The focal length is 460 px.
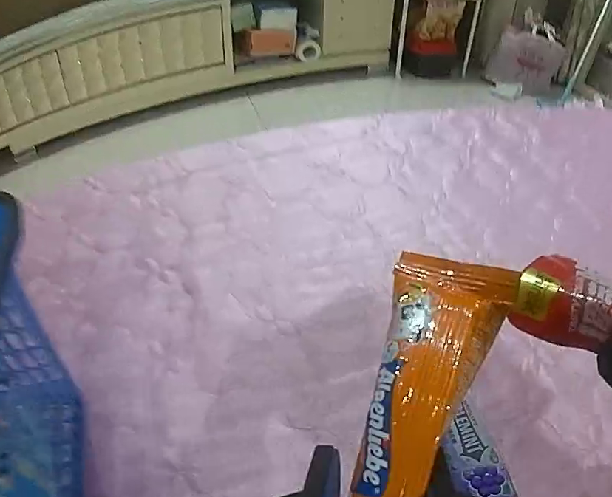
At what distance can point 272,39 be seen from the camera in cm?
141.3

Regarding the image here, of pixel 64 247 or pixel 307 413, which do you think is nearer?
pixel 307 413

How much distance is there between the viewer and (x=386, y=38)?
151.7 centimetres

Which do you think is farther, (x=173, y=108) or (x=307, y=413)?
(x=173, y=108)

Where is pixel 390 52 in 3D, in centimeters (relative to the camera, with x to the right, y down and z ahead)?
(28.5, -74.5, 157.0)

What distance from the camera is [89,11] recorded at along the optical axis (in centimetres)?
120.5

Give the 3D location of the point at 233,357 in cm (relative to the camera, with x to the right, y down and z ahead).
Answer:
(-4.1, 6.0, 24.9)

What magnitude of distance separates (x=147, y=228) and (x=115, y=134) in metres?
1.186

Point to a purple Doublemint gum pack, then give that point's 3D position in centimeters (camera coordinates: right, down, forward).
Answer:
(477, 461), at (7.7, 9.6, 17.9)

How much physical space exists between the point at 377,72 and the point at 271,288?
151.7 centimetres

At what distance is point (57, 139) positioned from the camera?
1.382 m

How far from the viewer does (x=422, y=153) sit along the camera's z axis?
39.8 cm

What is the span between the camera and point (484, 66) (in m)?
1.595

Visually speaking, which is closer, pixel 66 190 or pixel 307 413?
pixel 307 413

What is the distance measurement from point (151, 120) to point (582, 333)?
1469mm

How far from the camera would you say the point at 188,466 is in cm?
20.2

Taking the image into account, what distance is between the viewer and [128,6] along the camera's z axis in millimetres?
1165

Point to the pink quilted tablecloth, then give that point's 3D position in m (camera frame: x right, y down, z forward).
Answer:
[236, 303], at (-0.043, 0.033, 0.278)

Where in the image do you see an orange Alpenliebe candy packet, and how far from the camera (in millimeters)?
(416, 421), 94 millimeters

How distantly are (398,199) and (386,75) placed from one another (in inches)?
55.22
